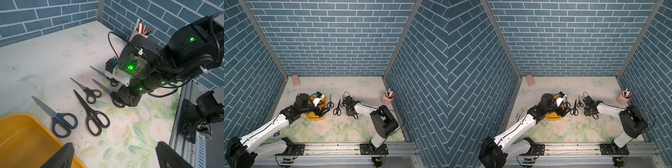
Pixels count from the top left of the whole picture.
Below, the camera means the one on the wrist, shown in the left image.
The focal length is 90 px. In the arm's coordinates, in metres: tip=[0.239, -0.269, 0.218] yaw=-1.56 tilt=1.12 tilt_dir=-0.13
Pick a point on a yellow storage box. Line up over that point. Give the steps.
Yellow storage box: at (19, 138)
Spot straight below the gripper: (94, 154)
Offset right in the image ≈ -0.188 m
Offset up in the image ≈ 0.031 m
Image right, in the arm's axes = (cos(yaw), sin(yaw)) = (cos(-1.56), sin(-1.56)) = (0.011, -1.000)
Image up, in the arm's axes = (-sin(yaw), cos(yaw)) = (1.000, 0.011)
Move = offset right * image right + offset up * image up = -0.188 * (0.011, -1.000) + 0.031 * (1.000, 0.011) = (0.029, 0.188) m
New position = tip + move = (0.239, -0.269) + (0.029, 0.188) = (0.268, -0.081) m
Distance to move = sqrt(0.029^2 + 0.188^2) = 0.190 m
Already lined up (within 0.02 m)? 0.190 >= 0.02, so no
